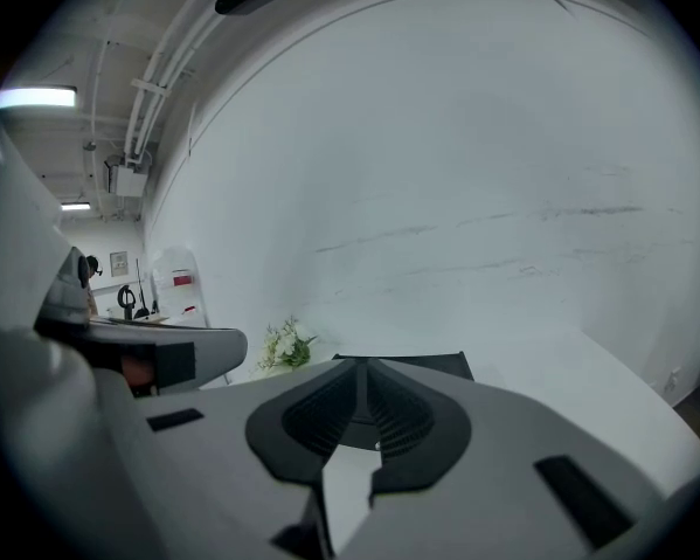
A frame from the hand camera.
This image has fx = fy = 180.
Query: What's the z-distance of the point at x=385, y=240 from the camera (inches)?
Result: 16.5 inches
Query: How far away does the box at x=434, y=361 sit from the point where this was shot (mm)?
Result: 259 millimetres
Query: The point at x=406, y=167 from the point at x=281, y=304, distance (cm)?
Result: 58.3 centimetres
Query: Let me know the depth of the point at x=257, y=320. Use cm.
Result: 71.2 centimetres
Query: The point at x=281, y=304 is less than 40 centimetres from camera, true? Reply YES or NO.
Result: NO
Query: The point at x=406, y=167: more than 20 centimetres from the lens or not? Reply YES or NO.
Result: YES
